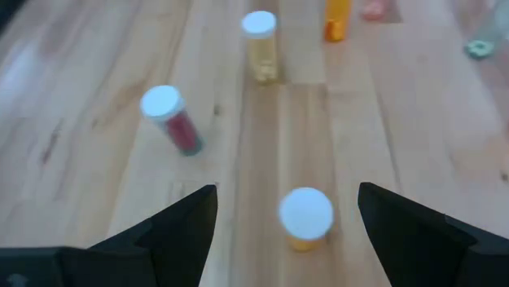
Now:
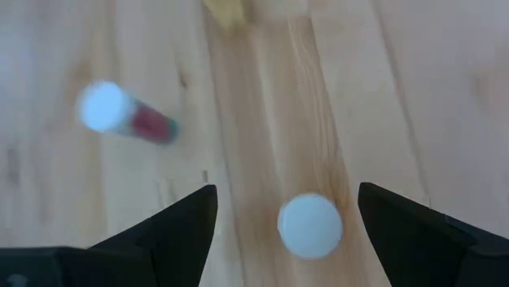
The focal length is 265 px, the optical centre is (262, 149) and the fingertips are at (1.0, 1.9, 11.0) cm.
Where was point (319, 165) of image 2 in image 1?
[318, 184]
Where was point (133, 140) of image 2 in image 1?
[164, 144]
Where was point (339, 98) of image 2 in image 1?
[341, 139]
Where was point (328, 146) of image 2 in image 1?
[327, 171]
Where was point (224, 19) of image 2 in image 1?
[259, 77]
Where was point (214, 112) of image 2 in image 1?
[236, 137]
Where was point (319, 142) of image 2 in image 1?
[320, 167]
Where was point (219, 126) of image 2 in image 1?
[238, 148]
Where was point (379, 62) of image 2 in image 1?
[376, 122]
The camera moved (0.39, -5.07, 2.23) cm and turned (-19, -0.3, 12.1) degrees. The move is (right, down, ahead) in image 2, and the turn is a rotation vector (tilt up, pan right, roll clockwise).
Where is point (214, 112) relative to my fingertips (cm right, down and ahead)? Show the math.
In image 1: (236, 137)
Lens distortion: small
Without the rotation = (236, 137) rotated by (19, 0.3, -12.1) degrees = (224, 51)
Disparity in y = 51 − 112 = -61 px
Pixels from centre = 51 − 149 = -98 px
Depth = (focal length × move down − pixels from centre × move ahead) ÷ disparity = (265 × (-5.07) − (-98) × 2.23) ÷ (-61) = (-1343.55 − (-218.54)) ÷ (-61) = -1125.01 ÷ (-61) = 18.4 cm
Right of the camera = (x − centre x) × depth ÷ focal length = (214 − 262) × 18.4 ÷ 265 = -3.3 cm
Down from the camera = (y − centre y) × depth ÷ focal length = (112 − 149) × 18.4 ÷ 265 = -2.6 cm
Offset = (right, down, depth) − fingertips = (-3.3, -2.6, 18.4) − (1.0, 1.9, 11.0) = (-4.3, -4.5, 7.4) cm
Between the fingers? no
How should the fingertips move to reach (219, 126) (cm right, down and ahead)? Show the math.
In image 1: (238, 148)
Lens distortion: small
Without the rotation = (238, 148) rotated by (19, 0.3, -12.1) degrees = (229, 63)
Disparity in y = 63 − 126 = -63 px
Pixels from centre = 63 − 149 = -86 px
Depth = (focal length × move down − pixels from centre × move ahead) ÷ disparity = (265 × (-5.07) − (-86) × 2.23) ÷ (-63) = (-1343.55 − (-191.78)) ÷ (-63) = -1151.77 ÷ (-63) = 18.3 cm
Right of the camera = (x − centre x) × depth ÷ focal length = (219 − 262) × 18.3 ÷ 265 = -3.0 cm
Down from the camera = (y − centre y) × depth ÷ focal length = (126 − 149) × 18.3 ÷ 265 = -1.6 cm
Offset = (right, down, depth) − fingertips = (-3.0, -1.6, 18.3) − (1.0, 1.9, 11.0) = (-4.0, -3.5, 7.3) cm
Between the fingers? no
